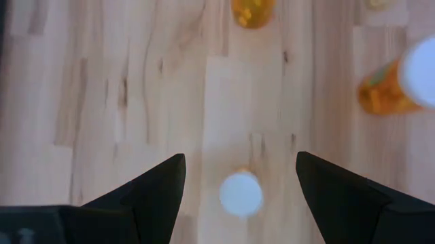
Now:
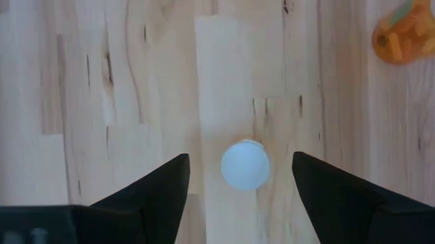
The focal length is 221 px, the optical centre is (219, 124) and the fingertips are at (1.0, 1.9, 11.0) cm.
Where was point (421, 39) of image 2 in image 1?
[395, 98]
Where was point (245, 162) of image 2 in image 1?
[241, 191]
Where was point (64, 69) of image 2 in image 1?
[84, 89]
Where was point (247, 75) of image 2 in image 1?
[248, 111]
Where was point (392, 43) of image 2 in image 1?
[373, 97]
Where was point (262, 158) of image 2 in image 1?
[256, 189]
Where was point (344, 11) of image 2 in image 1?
[335, 66]
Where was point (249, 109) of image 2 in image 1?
[247, 141]
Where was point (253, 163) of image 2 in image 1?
[248, 191]
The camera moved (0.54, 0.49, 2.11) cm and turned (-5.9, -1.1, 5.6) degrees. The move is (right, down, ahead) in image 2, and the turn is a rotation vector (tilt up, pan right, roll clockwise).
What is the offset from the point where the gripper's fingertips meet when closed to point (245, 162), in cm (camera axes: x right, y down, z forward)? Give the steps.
Match in image 1: (241, 191)
Lens distortion: small
Without the rotation = (241, 191) rotated by (5.9, 1.1, -5.6) degrees = (250, 164)
Parallax in x = 250 − 245 = 5 px, too small to triangulate
Depth ≈ 12.3 cm
Right of the camera = (x − centre x) × depth / focal length = (245 − 219) × 12.3 / 221 = 1.4 cm
Down from the camera = (y − centre y) × depth / focal length = (162 − 124) × 12.3 / 221 = 2.1 cm
Offset = (right, down, depth) − fingertips = (1.4, 2.1, 12.3) − (1.0, 1.9, 11.0) = (0.4, 0.2, 1.3) cm
Would the fingertips close on that exact spot? maybe
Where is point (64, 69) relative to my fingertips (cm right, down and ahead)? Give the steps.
Match in image 1: (84, 89)
Lens distortion: small
Without the rotation = (84, 89) rotated by (5.9, 1.1, -5.6) degrees = (83, 79)
Parallax in x = 83 − 64 = 19 px
Pixels from centre = 83 − 219 = -136 px
Depth = (focal length × move right − pixels from centre × move ahead) / parallax = (221 × 0.54 − (-136) × 2.11) / 19 = (119.34 − (-286.96)) / 19 = 406.3 / 19 = 21.4 cm
Right of the camera ≈ -15.3 cm
Down from the camera ≈ -5.4 cm
Offset = (right, down, depth) − fingertips = (-15.3, -5.4, 21.4) − (1.0, 1.9, 11.0) = (-16.3, -7.3, 10.4) cm
Would the fingertips close on that exact spot? no
